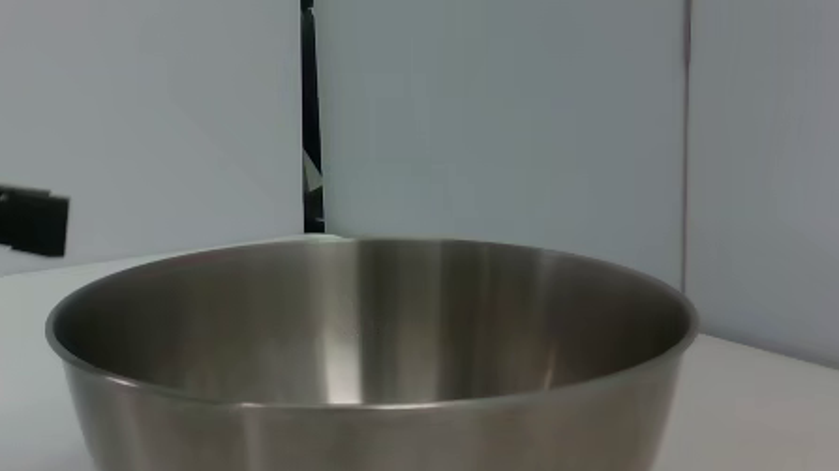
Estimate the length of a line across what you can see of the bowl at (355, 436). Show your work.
Real size ≈ 17.7 cm
Opposite edges: (85, 435), (659, 435)
Size in the image = 659 − 85 = 574 px
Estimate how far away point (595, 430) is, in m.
0.32
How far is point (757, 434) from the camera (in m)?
0.52
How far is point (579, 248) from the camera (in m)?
0.76
